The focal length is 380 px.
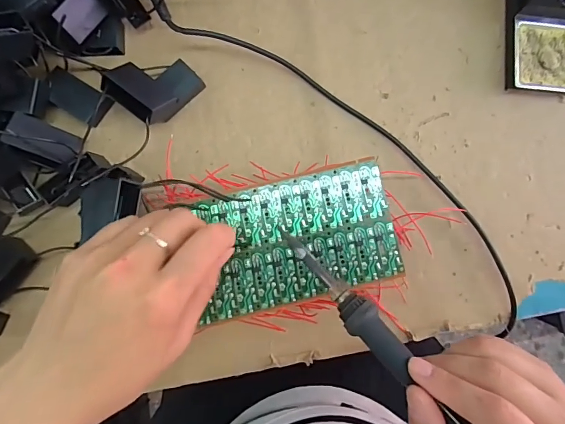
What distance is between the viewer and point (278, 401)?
0.413m

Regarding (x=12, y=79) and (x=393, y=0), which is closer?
(x=12, y=79)

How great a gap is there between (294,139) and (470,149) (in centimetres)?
16.7

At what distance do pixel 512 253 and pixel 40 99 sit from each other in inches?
16.75

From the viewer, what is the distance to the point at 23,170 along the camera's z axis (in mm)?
309

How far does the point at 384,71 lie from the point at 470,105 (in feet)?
0.297

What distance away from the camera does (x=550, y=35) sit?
1.066 feet

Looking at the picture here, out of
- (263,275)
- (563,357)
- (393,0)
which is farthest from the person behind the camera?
(563,357)

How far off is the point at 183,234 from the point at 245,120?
152 mm

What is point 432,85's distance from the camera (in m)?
0.344

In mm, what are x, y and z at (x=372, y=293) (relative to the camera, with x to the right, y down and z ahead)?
(81, 71, 339)

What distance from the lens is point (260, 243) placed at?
11.57 inches

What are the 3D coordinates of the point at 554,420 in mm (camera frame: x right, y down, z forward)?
(138, 105, 191)

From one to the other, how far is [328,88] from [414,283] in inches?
7.73

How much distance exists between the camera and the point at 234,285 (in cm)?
29.4

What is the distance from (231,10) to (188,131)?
12.1cm

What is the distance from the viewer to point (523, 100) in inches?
13.39

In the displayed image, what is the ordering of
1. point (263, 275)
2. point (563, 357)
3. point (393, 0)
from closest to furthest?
1. point (263, 275)
2. point (393, 0)
3. point (563, 357)

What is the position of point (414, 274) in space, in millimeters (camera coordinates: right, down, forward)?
(122, 56, 344)

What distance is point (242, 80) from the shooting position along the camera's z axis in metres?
0.340

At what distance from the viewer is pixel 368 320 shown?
0.764 ft

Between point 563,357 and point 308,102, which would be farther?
point 563,357

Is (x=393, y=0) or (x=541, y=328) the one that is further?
(x=541, y=328)
